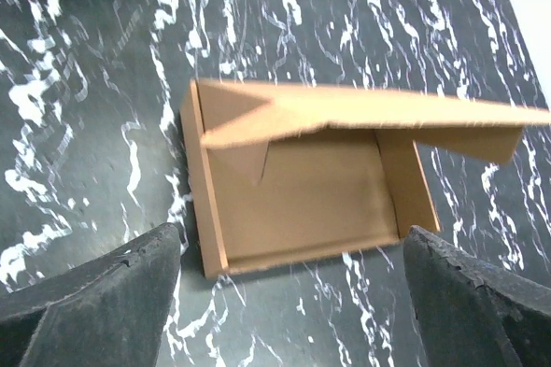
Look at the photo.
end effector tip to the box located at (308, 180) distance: 33 centimeters
